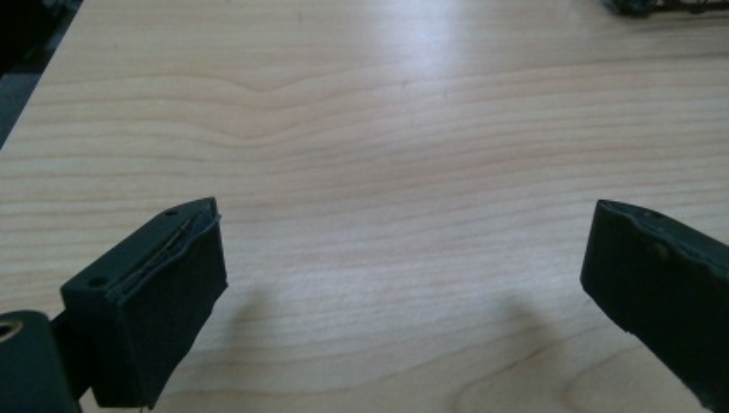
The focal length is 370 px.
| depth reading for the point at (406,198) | 12.7 centimeters. |
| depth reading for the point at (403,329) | 10.6 centimeters. |
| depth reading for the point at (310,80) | 15.5 centimeters. |
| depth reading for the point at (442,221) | 12.3 centimeters. |
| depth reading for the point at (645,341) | 7.1 centimeters. |
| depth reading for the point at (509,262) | 11.6 centimeters. |
